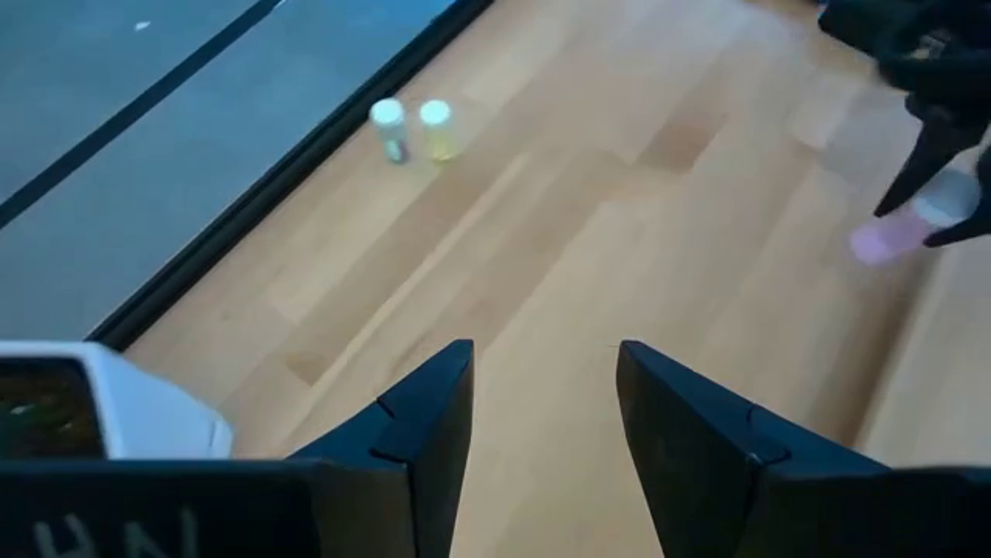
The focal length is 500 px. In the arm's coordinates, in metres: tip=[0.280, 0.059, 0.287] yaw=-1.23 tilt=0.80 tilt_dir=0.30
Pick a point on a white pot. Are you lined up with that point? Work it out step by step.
White pot: at (160, 425)
Going straight down, the gripper lands at: (500, 479)
Gap right in the image ≈ -0.211 m
Gap up in the image ≈ 0.023 m
Image right, in the arm's axes = (cos(yaw), sin(yaw)) = (cos(-1.23), sin(-1.23)) = (0.334, -0.942)
Image up, in the arm's axes = (-sin(yaw), cos(yaw)) = (0.942, 0.334)
Move = gap right * image right + gap up * image up = -0.211 * (0.334, -0.942) + 0.023 * (0.942, 0.334) = (-0.049, 0.206) m
New position = tip + move = (0.280, 0.059) + (-0.049, 0.206) = (0.231, 0.265) m
Length of the move = sqrt((-0.049)^2 + 0.206^2) = 0.212 m
Lined up (within 0.02 m)? 0.212 >= 0.02, so no
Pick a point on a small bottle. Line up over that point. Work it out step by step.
Small bottle: at (387, 115)
Going straight down, the gripper lands at: (500, 479)
Gap right in the image ≈ -0.099 m
Gap up in the image ≈ 0.287 m
Image right, in the arm's axes = (cos(yaw), sin(yaw)) = (cos(-1.23), sin(-1.23)) = (0.334, -0.942)
Image up, in the arm's axes = (-sin(yaw), cos(yaw)) = (0.942, 0.334)
Move = gap right * image right + gap up * image up = -0.099 * (0.334, -0.942) + 0.287 * (0.942, 0.334) = (0.237, 0.189) m
New position = tip + move = (0.280, 0.059) + (0.237, 0.189) = (0.517, 0.248) m
Length of the move = sqrt(0.237^2 + 0.189^2) = 0.303 m
Lined up already (within 0.02 m)? 0.303 >= 0.02, so no
